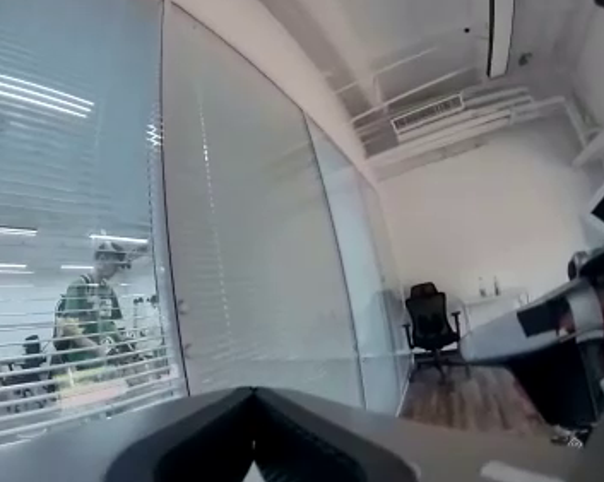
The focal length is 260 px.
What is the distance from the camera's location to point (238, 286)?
0.580 m

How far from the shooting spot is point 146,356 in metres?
0.346

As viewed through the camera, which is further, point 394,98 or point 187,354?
point 394,98

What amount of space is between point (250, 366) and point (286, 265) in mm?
333

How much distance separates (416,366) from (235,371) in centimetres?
226.8

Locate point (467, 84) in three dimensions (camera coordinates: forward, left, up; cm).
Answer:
(224.1, -167.4, 154.8)

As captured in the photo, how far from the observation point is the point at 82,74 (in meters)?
0.349

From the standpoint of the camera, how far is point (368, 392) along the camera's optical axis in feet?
3.667

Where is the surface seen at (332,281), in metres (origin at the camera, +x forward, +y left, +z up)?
(1.065, -0.129, -0.165)

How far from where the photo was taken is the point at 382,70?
2131mm

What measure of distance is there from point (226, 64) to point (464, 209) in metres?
2.418

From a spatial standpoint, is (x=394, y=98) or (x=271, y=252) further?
(x=394, y=98)

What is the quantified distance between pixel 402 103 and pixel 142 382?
297.7 centimetres

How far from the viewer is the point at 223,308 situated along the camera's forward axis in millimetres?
516

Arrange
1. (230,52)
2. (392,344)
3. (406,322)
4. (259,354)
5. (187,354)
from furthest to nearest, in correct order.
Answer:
1. (406,322)
2. (392,344)
3. (230,52)
4. (259,354)
5. (187,354)

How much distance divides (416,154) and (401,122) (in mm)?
355

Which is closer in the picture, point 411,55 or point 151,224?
point 151,224

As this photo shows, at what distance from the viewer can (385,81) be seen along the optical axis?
2248mm

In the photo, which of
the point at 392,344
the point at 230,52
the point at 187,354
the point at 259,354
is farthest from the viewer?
the point at 392,344

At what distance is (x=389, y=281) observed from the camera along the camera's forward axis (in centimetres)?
203.2

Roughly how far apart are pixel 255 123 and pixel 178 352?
78.7 centimetres

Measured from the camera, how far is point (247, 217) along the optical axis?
68.2cm

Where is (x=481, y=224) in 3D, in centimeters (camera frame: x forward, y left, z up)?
(228.3, -170.0, 17.8)
